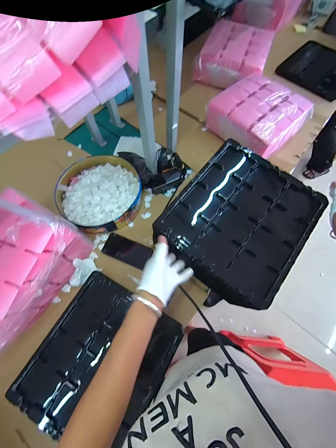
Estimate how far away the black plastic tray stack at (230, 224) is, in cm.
52.0
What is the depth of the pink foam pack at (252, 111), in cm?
81.2
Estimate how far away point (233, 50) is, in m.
0.89
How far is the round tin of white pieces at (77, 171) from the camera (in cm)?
72.3
